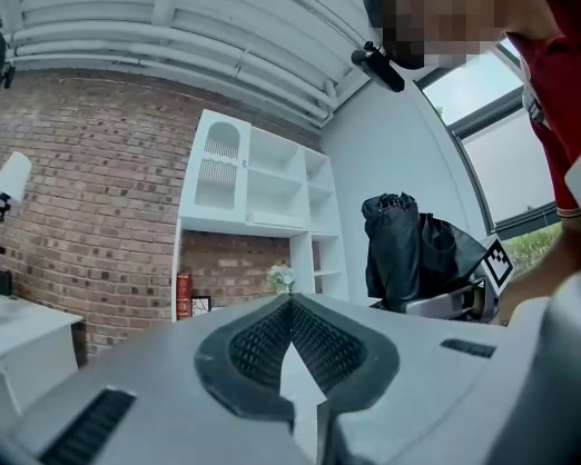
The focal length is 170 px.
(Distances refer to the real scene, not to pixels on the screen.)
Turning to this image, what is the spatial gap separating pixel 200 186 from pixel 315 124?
152.3 cm

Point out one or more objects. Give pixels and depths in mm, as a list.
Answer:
- umbrella (417, 251): 190 mm

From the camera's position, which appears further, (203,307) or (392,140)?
(392,140)

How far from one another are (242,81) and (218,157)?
3.386 ft

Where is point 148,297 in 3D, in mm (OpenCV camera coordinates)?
(-757, 372, 731)

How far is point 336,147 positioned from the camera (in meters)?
1.62

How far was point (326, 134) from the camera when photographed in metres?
1.75

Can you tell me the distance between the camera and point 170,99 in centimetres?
92.7

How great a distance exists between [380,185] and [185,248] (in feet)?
4.78

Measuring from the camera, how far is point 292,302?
105mm

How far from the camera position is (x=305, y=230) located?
3.324ft

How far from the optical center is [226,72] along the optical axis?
96.1cm

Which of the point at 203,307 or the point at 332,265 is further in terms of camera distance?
the point at 332,265

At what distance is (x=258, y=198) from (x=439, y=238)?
3.420ft

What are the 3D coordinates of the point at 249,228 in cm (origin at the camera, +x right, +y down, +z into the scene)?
(-21.8, -1.9, 89.1)

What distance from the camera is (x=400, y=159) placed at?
3.592 ft

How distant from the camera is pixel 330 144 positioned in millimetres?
1696

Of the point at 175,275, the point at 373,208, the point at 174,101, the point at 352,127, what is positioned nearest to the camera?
the point at 373,208
